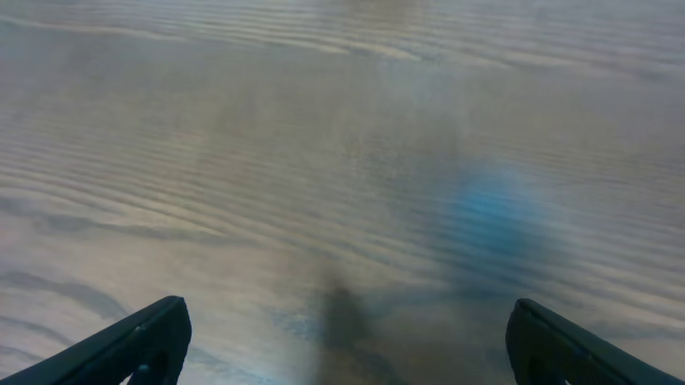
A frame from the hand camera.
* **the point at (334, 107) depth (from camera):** 10.6in.
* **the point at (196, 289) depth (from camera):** 8.1in.
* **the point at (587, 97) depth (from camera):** 9.9in.
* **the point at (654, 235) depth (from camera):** 7.7in.
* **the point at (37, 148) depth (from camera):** 10.9in.
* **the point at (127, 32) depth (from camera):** 13.7in.
